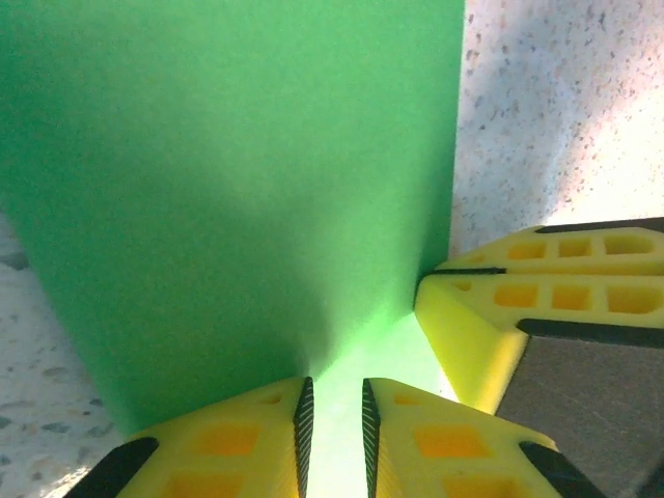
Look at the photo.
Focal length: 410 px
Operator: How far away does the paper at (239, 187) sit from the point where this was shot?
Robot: 7 cm.
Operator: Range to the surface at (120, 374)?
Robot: 7 cm.
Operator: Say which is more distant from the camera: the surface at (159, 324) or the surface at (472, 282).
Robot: The surface at (472, 282).
